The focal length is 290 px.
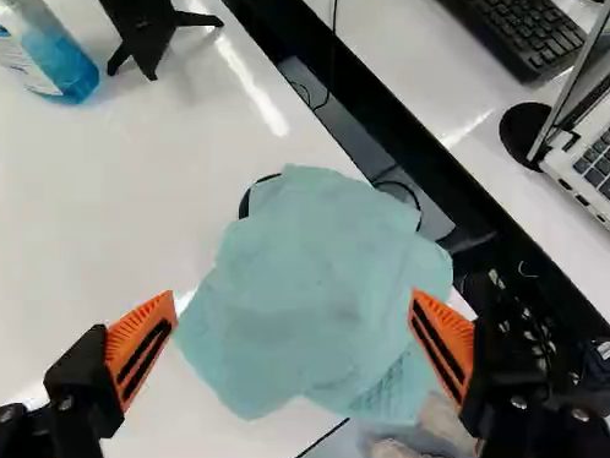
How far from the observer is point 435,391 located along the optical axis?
95.7cm

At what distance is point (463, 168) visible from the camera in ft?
1.055

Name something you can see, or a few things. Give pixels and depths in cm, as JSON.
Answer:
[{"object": "green towel", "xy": [308, 282], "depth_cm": 23.1}, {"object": "monitor stand", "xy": [137, 1], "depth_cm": 24.6}]

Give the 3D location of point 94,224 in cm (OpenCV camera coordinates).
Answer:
(-21.8, -0.4, 29.0)

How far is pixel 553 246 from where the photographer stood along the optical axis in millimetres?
299

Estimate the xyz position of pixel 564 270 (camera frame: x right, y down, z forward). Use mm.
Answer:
(249, 40, 293)

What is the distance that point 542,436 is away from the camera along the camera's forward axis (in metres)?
0.102

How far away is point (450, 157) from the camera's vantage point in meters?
0.327

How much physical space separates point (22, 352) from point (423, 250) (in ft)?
1.234

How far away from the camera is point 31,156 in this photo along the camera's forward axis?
0.309 m

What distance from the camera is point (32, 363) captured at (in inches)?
9.80

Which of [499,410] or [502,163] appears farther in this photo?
[502,163]

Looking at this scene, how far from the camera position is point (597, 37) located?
215 mm

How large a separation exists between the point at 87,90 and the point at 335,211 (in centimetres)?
32.3

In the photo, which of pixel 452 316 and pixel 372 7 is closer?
pixel 452 316

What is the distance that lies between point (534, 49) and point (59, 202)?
550mm

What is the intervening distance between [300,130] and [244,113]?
6.9cm

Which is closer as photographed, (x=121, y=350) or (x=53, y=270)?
(x=121, y=350)
